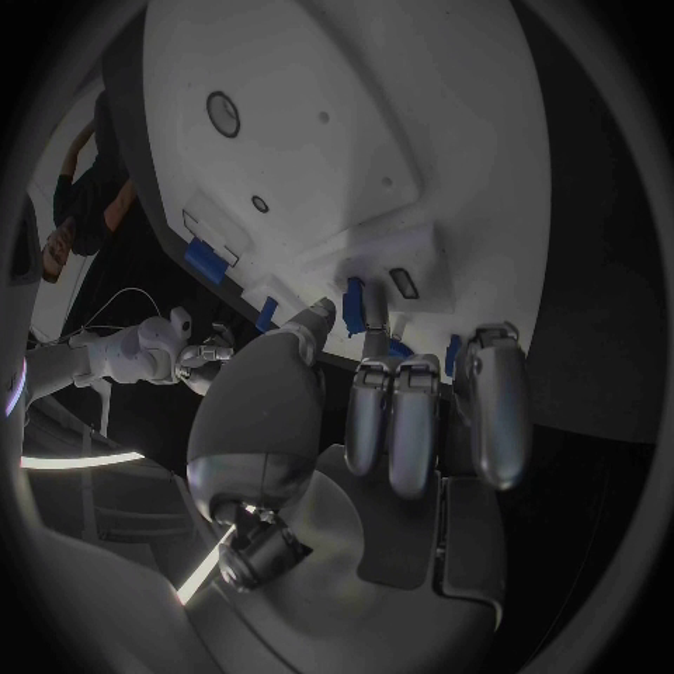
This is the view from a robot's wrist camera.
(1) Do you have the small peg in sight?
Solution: Yes
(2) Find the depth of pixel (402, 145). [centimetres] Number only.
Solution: 5.3
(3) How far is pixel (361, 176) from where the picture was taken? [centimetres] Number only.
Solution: 6.6
